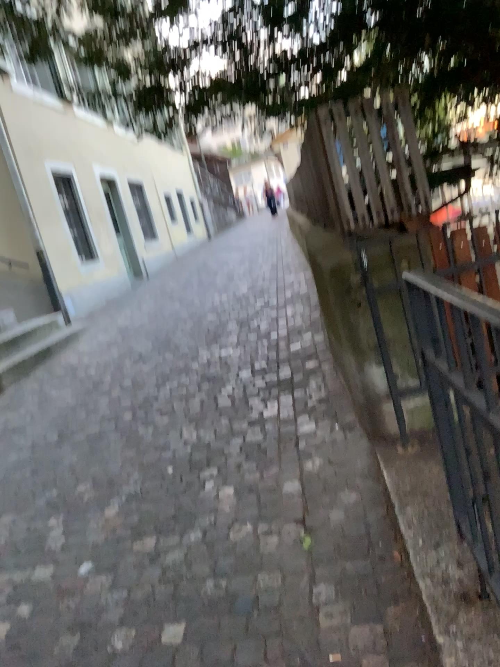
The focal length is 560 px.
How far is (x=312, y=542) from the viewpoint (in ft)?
6.79

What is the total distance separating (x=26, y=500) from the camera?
2.93 metres

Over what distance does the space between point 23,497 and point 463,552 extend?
232cm

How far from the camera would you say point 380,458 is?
2.53 m

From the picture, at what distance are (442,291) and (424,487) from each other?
50.8 inches

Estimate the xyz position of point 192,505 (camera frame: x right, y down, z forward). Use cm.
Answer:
(-26, 82, 256)

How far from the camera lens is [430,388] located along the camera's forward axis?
1.35m

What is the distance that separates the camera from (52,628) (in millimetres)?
2027

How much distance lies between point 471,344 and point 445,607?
817mm

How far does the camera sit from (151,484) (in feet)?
9.36

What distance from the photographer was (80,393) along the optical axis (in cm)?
419

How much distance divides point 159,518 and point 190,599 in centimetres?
60

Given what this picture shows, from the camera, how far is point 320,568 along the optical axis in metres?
1.94

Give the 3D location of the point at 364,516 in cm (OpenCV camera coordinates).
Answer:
(46, 75, 219)

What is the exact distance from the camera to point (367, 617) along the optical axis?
1.77 m

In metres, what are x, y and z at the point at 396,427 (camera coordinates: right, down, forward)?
(0.68, 0.47, 2.56)
